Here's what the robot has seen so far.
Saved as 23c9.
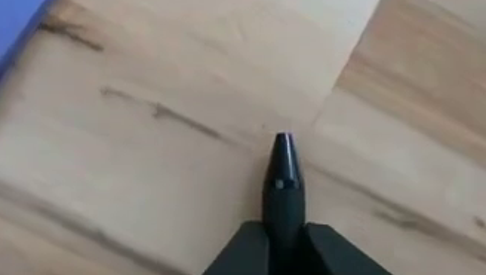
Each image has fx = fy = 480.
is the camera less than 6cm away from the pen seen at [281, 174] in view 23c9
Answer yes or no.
no

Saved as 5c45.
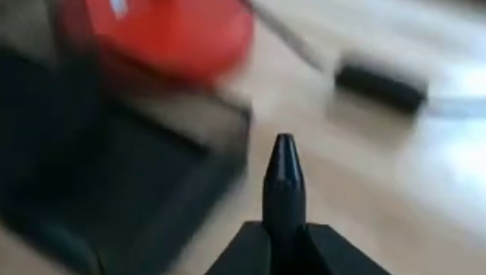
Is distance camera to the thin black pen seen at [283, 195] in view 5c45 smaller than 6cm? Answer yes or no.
no

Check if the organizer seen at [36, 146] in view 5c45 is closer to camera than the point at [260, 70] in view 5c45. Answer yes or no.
yes

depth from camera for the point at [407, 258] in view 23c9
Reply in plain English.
Along the camera's viewing axis, the point at [407, 258] in view 23c9 is 11.0cm out.

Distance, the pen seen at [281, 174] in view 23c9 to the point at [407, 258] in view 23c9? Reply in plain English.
Measured point to point, the pen seen at [281, 174] in view 23c9 and the point at [407, 258] in view 23c9 are 3.5cm apart.

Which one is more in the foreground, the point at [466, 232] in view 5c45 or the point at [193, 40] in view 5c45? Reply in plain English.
In the depth comparison of the point at [466, 232] in view 5c45 and the point at [193, 40] in view 5c45, the closer one is the point at [466, 232] in view 5c45.

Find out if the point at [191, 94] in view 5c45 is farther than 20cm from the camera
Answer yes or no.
yes

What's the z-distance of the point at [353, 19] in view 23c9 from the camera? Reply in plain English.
Seen from the camera, the point at [353, 19] in view 23c9 lies at a depth of 12.0cm.

